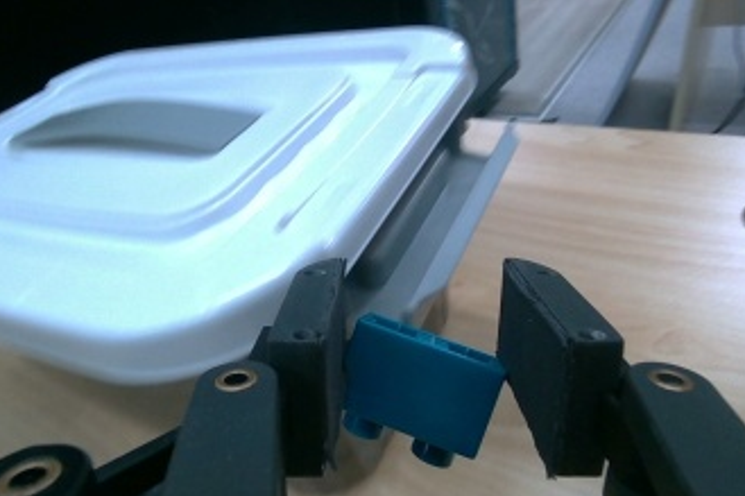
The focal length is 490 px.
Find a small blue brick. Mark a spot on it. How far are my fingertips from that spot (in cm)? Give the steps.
Where the fingertips would meet: at (422, 298), depth ≈ 11.2 cm
Small blue brick: at (422, 383), depth ≈ 9.0 cm
Ahead = object depth - fingertip depth = 9.0 - 11.2 = -2.2 cm
Right of the fingertips ≈ -0.2 cm
Down from the fingertips ≈ 1.4 cm
Total distance = sqrt(ahead^2 + right^2 + down^2) = sqrt((-2.2)^2 + (-0.2)^2 + 1.4^2) = 2.6 cm
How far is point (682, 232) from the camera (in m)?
0.27
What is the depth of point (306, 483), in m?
0.21
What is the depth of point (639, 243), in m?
0.27
